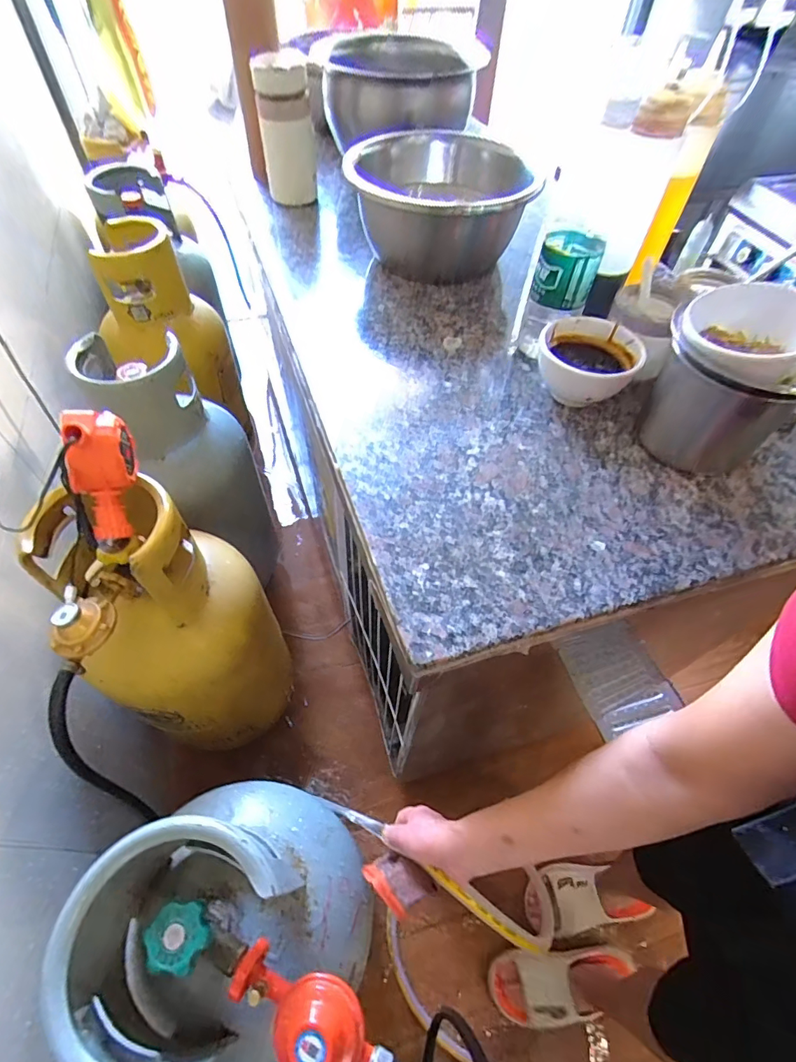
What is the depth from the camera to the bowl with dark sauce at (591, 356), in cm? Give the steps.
Edges: (536, 360), (645, 360)
Physical size parallel to the image plane ≈ 12.6 cm
Size in the image = 645 − 536 = 109 px
Focal length ≈ 450 px
Depth = focal length × physical size / size in the image = 450 × 12.6 / 109 = 52.0 cm
